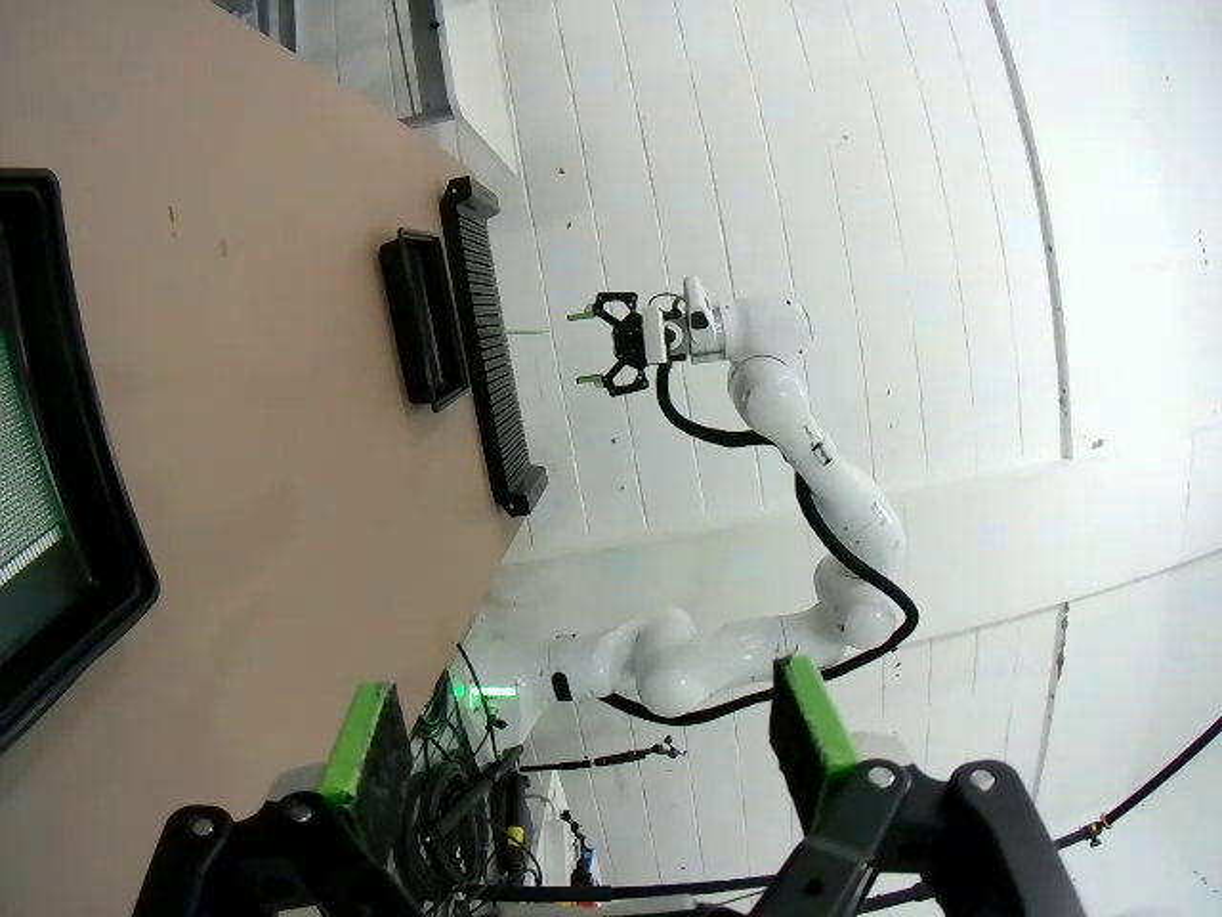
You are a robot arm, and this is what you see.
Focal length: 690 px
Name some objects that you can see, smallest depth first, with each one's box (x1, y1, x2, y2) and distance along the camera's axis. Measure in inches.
small black tray: [380, 229, 468, 411], 27.4 in
black slotted rack: [441, 178, 548, 516], 39.4 in

